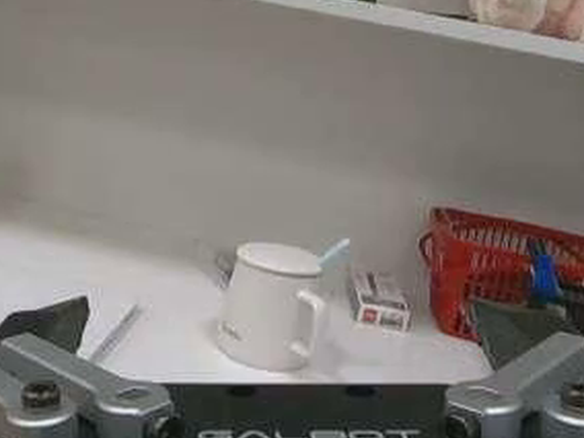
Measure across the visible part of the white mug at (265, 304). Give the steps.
Physical span ≈ 8.9 cm
Edges: (227, 294), (321, 319)
Apparent span = √((321 − 227)² + (319 − 294)²) = 97 px
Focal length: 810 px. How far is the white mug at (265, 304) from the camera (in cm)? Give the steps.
Depth = focal length × physical span ÷ apparent span = 810 × 8.9 ÷ 97 = 74.3 cm
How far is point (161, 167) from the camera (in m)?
1.088
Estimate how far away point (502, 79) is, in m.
1.017
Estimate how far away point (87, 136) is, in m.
1.096
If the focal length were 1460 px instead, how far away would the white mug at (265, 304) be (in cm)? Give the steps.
Depth = focal length × physical span ÷ apparent span = 1460 × 8.9 ÷ 97 = 134.0 cm
